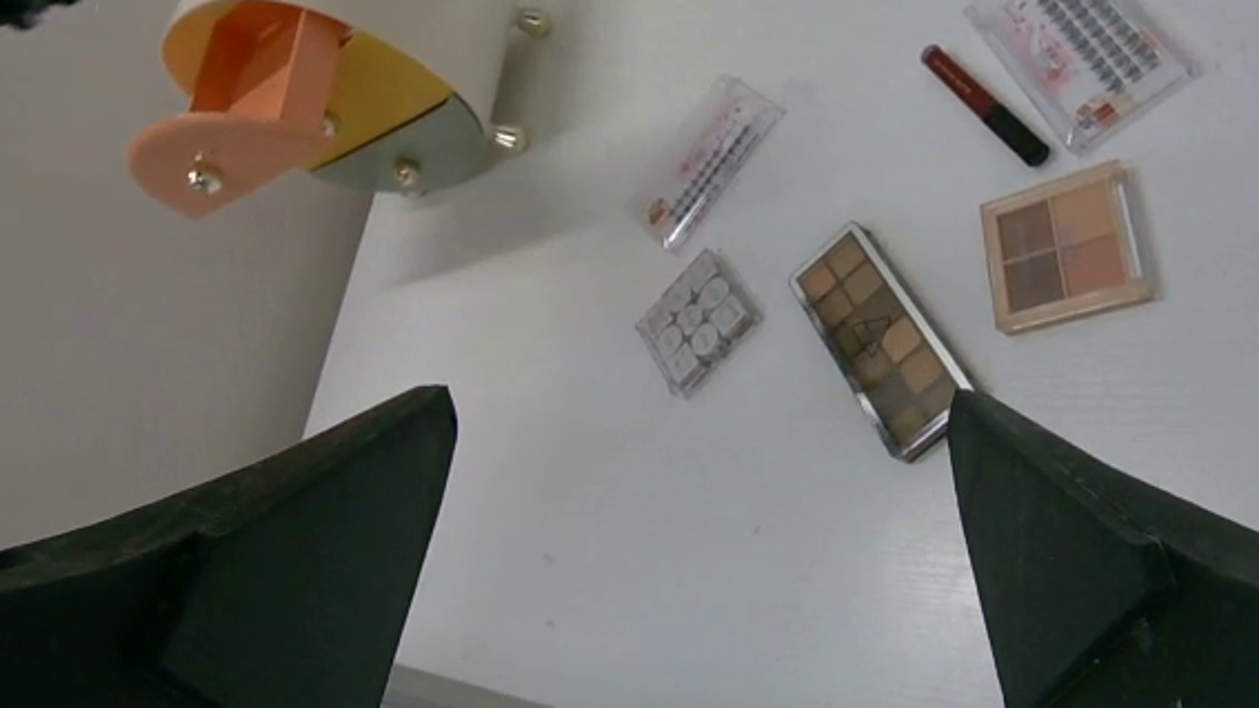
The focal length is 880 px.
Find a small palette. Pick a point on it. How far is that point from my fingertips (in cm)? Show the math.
Where the fingertips would meet: pixel (695, 410), depth ≈ 14.9 cm
Small palette: pixel (1062, 243), depth ≈ 40.1 cm
Ahead = object depth − fingertip depth = 40.1 − 14.9 = 25.2 cm
Right of the fingertips ≈ 15.9 cm
Down from the fingertips ≈ -4.4 cm
Straight-line distance = √(ahead² + right² + down²) = √(25.2² + 15.9² + (-4.4)²) = 30.1 cm
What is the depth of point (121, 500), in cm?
76.3
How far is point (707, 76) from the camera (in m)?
0.62
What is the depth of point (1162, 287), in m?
0.37
